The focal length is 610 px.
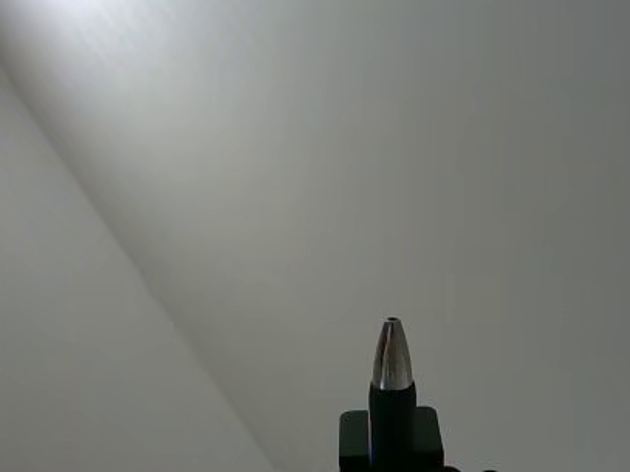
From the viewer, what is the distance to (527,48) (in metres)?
0.325

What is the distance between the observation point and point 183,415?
893 millimetres

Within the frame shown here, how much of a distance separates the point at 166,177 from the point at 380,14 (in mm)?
415

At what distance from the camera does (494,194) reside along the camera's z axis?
1.264ft

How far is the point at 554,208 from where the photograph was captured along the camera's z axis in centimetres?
35.5

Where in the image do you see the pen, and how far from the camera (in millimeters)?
(393, 390), 145 millimeters

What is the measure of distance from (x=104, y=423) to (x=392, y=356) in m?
0.806

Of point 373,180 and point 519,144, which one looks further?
point 373,180

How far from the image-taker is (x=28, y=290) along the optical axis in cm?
90.4

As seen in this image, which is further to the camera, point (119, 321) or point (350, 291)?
point (119, 321)

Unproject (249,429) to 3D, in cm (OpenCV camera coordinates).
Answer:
(-9.6, 28.9, 91.4)

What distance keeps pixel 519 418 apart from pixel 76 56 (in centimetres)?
65.4

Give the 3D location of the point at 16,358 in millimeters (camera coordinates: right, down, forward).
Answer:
(-402, 166, 858)

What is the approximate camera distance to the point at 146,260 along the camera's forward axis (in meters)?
0.916

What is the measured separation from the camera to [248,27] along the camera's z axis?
50.3cm

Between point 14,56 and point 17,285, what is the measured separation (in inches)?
13.02

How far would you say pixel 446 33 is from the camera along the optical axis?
360mm
